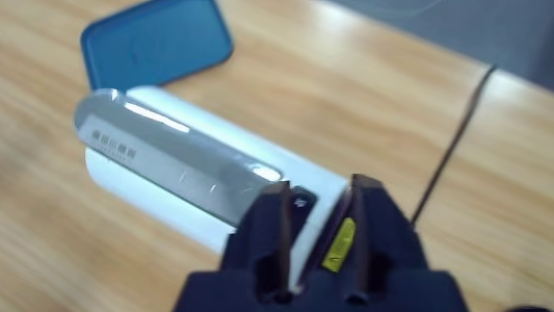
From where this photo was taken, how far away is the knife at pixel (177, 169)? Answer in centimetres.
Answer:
About 22.2 cm.
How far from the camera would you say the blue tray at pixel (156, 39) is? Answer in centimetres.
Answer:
Close to 51.8 cm.
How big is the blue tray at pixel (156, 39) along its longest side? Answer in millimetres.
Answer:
around 242 mm
